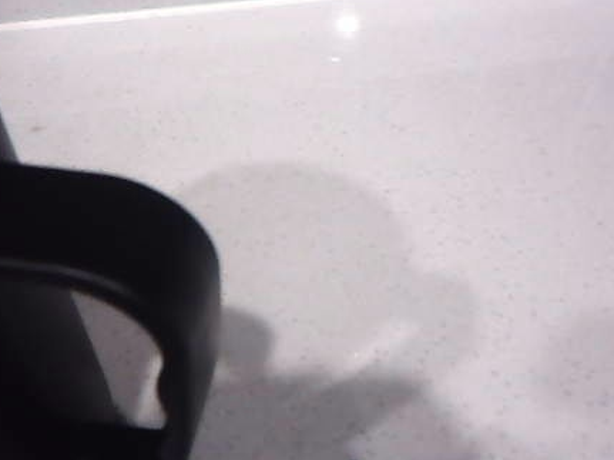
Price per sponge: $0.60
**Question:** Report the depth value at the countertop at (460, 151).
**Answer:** 24.7cm.

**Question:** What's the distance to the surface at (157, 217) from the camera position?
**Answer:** 8.5cm.

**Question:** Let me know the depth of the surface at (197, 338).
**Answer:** 8.6cm.

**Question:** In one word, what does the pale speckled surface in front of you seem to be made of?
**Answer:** Stone

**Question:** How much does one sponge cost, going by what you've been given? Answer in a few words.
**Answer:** $0.60

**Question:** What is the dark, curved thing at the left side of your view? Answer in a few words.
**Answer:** Probably part of your gripper

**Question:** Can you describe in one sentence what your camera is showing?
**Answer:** A black, curved piece with an opening in it sits at the left edge, over a pale, speckled, shiny surface with soft shadows and a bright reflection.

